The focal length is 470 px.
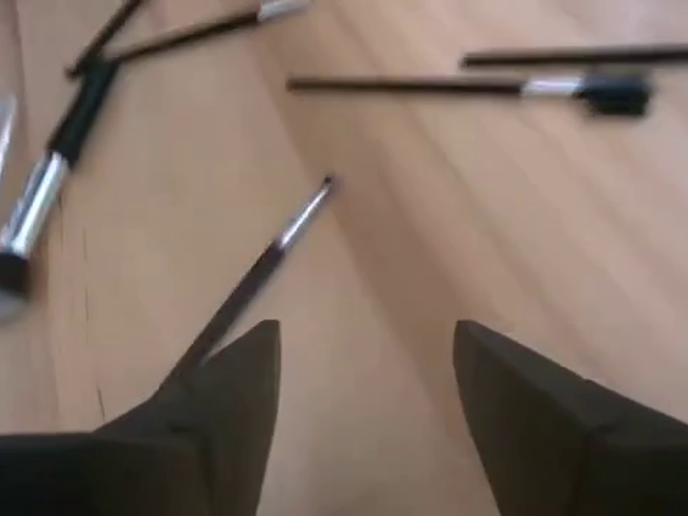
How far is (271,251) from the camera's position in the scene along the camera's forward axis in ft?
0.562

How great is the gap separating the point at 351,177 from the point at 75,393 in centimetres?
12.6

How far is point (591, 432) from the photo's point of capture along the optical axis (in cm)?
6.2

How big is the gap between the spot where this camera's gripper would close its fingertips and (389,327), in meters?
0.046

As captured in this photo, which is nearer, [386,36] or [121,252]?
[121,252]

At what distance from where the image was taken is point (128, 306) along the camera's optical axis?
0.545 feet

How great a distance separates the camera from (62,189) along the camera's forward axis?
196 mm

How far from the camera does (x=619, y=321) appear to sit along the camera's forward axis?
0.490 ft

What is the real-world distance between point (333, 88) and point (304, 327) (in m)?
0.115

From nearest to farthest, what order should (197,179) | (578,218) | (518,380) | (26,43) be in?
(518,380) < (578,218) < (197,179) < (26,43)

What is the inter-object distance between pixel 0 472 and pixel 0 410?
5.95 inches

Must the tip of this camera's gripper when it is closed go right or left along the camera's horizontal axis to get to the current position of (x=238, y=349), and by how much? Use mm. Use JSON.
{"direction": "left", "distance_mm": 26}

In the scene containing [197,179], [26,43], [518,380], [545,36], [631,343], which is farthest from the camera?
[26,43]

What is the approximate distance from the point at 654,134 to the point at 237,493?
7.76 inches

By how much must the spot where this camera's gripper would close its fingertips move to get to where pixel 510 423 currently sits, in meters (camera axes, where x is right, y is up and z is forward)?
(0.022, -0.010, -0.028)

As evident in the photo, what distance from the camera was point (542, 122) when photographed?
192 mm

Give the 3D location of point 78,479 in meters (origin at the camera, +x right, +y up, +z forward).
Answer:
(-0.020, -0.017, 0.034)

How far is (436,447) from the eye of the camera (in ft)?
0.444

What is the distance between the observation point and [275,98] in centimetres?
21.2

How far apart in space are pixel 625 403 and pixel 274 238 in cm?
12.8

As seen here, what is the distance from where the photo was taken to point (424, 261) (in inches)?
6.51

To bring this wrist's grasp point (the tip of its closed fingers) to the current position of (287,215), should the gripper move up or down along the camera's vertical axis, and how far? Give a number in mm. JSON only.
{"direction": "up", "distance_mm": 35}

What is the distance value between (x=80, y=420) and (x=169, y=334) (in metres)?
0.038

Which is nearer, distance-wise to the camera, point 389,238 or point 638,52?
point 389,238

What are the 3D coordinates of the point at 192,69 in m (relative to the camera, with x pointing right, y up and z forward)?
(-0.075, 0.093, 0.227)

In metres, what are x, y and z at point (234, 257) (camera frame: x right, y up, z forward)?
(-0.041, 0.000, 0.172)

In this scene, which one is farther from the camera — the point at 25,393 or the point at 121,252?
the point at 121,252
